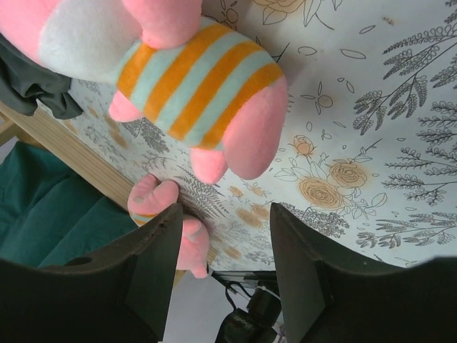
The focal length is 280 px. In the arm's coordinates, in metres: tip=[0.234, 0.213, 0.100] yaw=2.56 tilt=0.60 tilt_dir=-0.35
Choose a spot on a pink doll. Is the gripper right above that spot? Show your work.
Pink doll: pixel (184, 71)
Going straight down, the gripper lands at: (300, 110)
Offset right in the picture ≈ -0.044 m
Offset up in the picture ≈ 0.049 m
Picture right, in the arm's axes = (cos(yaw), sin(yaw)) = (cos(2.56), sin(2.56)) = (-0.836, 0.549)
Picture up, in the arm's axes = (-sin(yaw), cos(yaw)) = (-0.549, -0.836)
Move = offset right × picture right + offset up × picture up = -0.044 × (-0.836, 0.549) + 0.049 × (-0.549, -0.836) = (0.010, -0.065) m
New position = tip + move = (0.234, 0.213) + (0.010, -0.065) = (0.244, 0.148) m
Length of the move = √(0.010² + (-0.065)²) = 0.066 m
Lined up (within 0.02 m)? 0.066 ≥ 0.02, so no
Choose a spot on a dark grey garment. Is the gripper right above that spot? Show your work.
Dark grey garment: pixel (27, 82)
Going straight down, the gripper lands at: (300, 110)
Offset right in the picture ≈ -0.345 m
Offset up in the picture ≈ -0.101 m, ignoring height (the point only appears above the landing spot because of the viewpoint)
Picture right, in the arm's axes = (cos(yaw), sin(yaw)) = (cos(2.56), sin(2.56)) = (-0.836, 0.549)
Picture up, in the arm's axes = (-sin(yaw), cos(yaw)) = (-0.549, -0.836)
Move = offset right × picture right + offset up × picture up = -0.345 × (-0.836, 0.549) + (-0.101) × (-0.549, -0.836) = (0.344, -0.105) m
New position = tip + move = (0.234, 0.213) + (0.344, -0.105) = (0.578, 0.108) m
Length of the move = √(0.344² + (-0.105)²) = 0.360 m
Lined up (within 0.02 m)? 0.360 ≥ 0.02, so no
